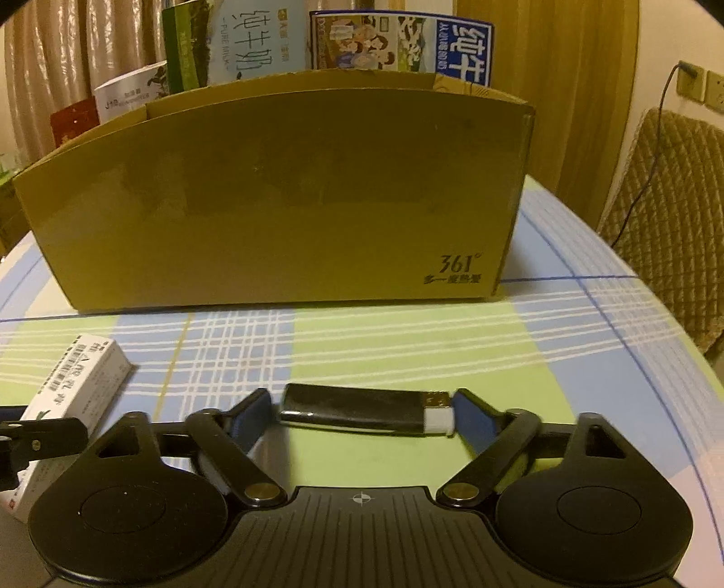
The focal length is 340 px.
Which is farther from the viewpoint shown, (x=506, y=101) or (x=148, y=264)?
(x=148, y=264)

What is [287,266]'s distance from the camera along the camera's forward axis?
190 mm

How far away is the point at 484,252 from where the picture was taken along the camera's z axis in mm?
188

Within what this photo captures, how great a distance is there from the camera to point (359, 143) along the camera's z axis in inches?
5.57

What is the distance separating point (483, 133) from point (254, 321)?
0.169m

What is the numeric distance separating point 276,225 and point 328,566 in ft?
0.526

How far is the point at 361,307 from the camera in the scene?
213mm

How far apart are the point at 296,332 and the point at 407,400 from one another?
0.083 meters

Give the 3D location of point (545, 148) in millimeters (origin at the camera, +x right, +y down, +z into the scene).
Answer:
(400, -360, 599)

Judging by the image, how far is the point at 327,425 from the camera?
146mm

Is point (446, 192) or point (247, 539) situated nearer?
point (247, 539)

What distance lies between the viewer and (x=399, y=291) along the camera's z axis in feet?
0.678

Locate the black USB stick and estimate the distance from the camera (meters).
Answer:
[357,409], 0.147 meters

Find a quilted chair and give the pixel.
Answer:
(669,217)

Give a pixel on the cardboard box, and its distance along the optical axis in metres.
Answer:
(280,194), 0.158 metres

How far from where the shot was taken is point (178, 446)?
80mm

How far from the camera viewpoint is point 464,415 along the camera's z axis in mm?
125

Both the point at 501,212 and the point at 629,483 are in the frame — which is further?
the point at 501,212

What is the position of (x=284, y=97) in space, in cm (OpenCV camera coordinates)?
(-3.4, -9.4, 12.3)
